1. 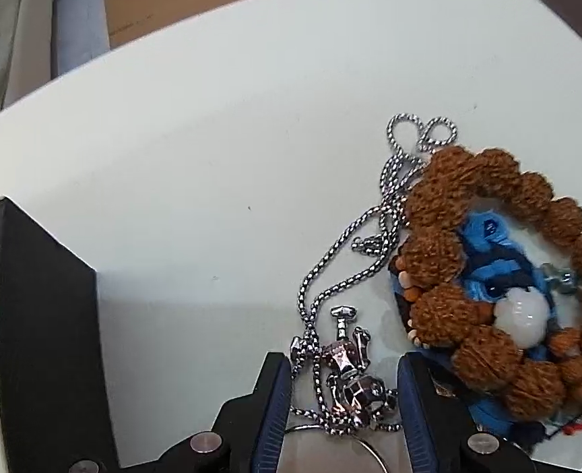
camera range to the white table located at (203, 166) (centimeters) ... 16.1
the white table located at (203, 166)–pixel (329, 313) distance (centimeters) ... 7.6
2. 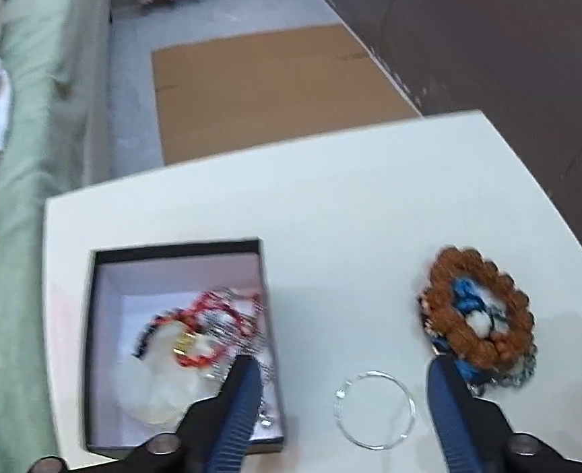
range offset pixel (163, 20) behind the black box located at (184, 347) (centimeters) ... 110.4
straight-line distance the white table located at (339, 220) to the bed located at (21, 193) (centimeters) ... 30.1
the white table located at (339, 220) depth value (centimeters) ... 31.7
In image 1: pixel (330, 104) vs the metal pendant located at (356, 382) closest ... metal pendant located at (356, 382)
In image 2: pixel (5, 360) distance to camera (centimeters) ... 24.5
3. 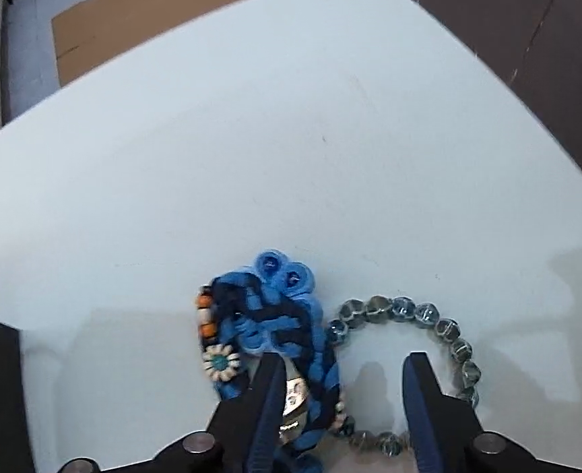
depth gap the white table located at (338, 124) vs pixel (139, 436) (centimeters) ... 4.7
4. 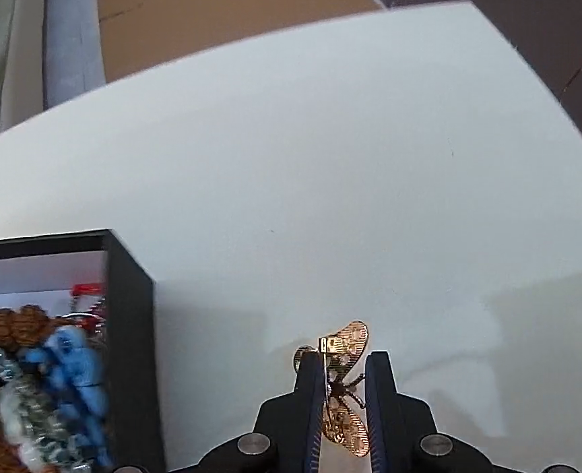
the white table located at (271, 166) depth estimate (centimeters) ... 20.6
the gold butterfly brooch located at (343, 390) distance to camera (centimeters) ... 13.4
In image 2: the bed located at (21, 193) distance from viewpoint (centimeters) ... 33.7
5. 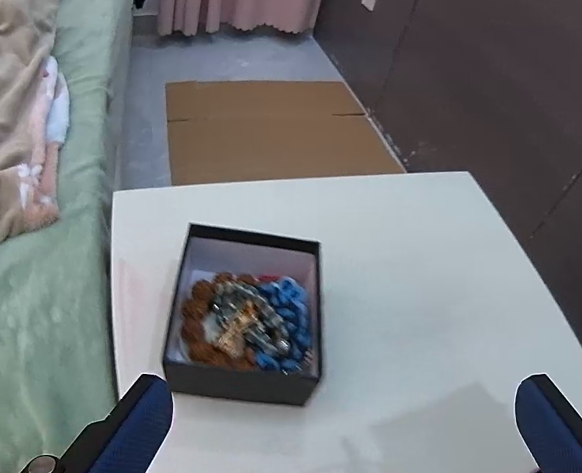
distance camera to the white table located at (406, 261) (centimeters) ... 40.1
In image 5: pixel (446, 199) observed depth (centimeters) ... 47.1
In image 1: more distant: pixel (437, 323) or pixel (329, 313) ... pixel (329, 313)
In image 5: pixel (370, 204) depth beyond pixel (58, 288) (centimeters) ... 12.5
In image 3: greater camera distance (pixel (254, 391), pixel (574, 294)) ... pixel (574, 294)
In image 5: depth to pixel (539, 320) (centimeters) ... 37.2
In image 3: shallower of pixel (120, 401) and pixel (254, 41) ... pixel (120, 401)
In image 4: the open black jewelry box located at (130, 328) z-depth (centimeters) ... 14.1
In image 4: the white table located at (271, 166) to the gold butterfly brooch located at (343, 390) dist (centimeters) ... 11.7
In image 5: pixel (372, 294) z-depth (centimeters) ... 36.8
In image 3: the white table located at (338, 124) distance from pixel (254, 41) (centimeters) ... 7.7
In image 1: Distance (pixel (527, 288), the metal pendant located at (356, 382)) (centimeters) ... 5.9
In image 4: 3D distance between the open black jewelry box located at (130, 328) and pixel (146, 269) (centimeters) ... 4.8
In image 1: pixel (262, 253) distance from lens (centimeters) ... 14.4
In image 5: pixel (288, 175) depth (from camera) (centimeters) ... 112.7
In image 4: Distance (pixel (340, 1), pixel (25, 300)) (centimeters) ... 99.5
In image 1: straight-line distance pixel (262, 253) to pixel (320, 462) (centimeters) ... 7.2
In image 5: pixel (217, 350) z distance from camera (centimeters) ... 28.6
